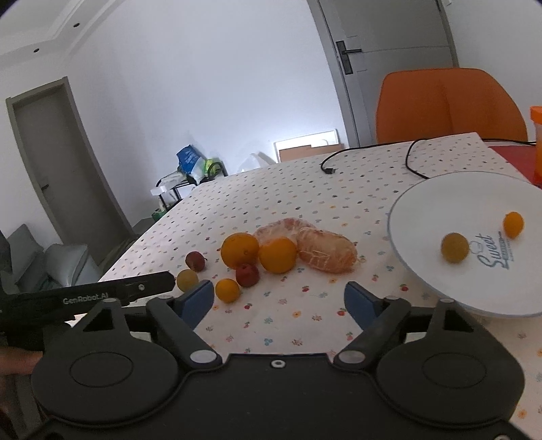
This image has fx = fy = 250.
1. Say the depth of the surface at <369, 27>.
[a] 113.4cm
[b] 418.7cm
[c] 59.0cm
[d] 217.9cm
[a]
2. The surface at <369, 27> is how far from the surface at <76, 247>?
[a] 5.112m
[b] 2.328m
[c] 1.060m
[b]
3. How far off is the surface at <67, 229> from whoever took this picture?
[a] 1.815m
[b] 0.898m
[a]
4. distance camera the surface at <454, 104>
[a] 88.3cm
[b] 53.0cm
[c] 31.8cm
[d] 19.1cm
[b]
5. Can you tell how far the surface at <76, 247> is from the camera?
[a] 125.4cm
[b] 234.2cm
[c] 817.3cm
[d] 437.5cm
[a]
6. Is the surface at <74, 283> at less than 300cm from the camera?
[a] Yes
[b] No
[a]
